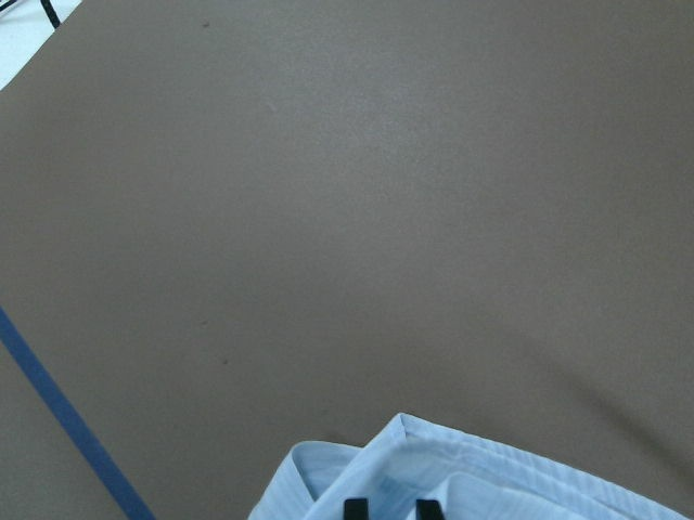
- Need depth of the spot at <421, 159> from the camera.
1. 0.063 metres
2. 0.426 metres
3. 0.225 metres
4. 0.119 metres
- 3
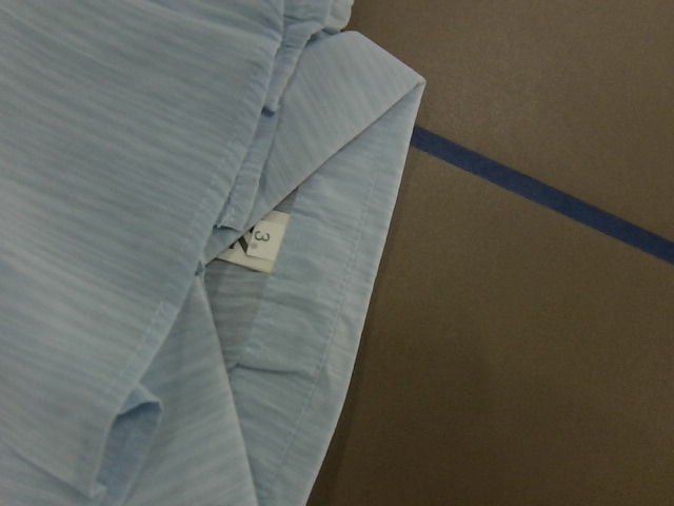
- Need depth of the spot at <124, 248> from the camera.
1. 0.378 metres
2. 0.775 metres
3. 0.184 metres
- 3
